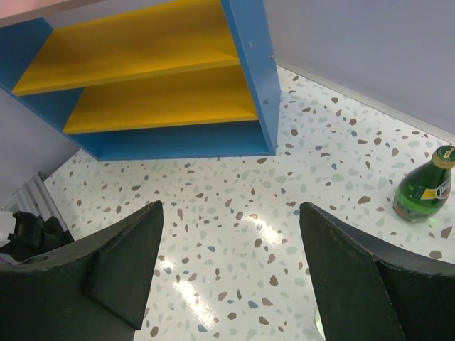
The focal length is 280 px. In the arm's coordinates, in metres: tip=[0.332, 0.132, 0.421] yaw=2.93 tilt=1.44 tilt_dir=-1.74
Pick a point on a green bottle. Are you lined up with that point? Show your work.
Green bottle: at (422, 193)
Spot straight below the gripper: (298, 305)
Gap right in the picture ≈ 0.204 m
Gap up in the picture ≈ 0.129 m
Picture right, in the arm's axes = (cos(yaw), sin(yaw)) = (cos(2.93), sin(2.93)) = (-0.978, 0.210)
Picture up, in the arm's axes = (-sin(yaw), cos(yaw)) = (-0.210, -0.978)
Move = gap right * picture right + gap up * picture up = 0.204 * (-0.978, 0.210) + 0.129 * (-0.210, -0.978) = (-0.227, -0.083) m
Target = tip + move = (0.332, 0.132) + (-0.227, -0.083) = (0.105, 0.049) m
Distance to move = sqrt((-0.227)^2 + (-0.083)^2) = 0.242 m
Lined up (within 0.02 m)? 0.242 >= 0.02, so no
